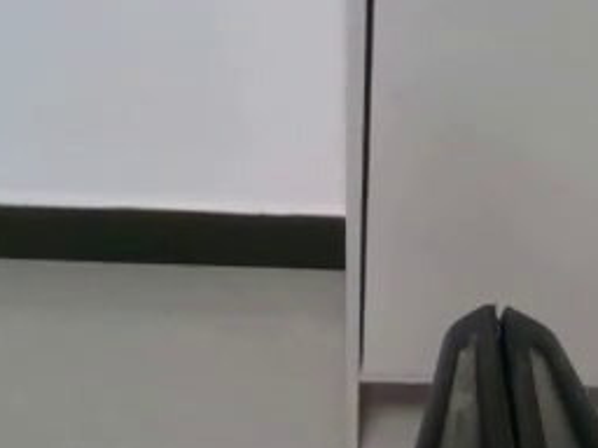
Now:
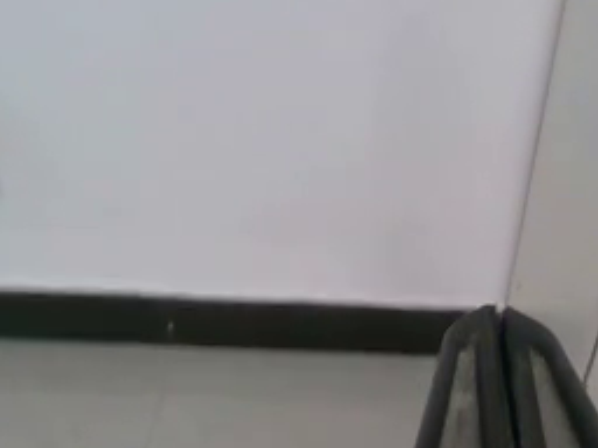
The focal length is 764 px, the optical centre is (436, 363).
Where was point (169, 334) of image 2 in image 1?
out of view
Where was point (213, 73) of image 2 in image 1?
out of view
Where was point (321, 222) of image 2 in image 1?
[125, 120]
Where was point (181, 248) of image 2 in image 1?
out of view
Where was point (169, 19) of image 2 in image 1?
out of view
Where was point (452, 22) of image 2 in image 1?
out of view
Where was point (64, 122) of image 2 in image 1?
out of view
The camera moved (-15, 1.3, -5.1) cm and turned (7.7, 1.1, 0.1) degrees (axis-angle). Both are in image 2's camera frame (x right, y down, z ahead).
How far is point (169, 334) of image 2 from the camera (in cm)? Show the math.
Match in image 1: out of view, so can't triangulate
Depth by eye ≈ 68.6 cm
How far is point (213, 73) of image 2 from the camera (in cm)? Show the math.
Match in image 1: out of view, so can't triangulate
Depth by eye ≈ 56.2 cm
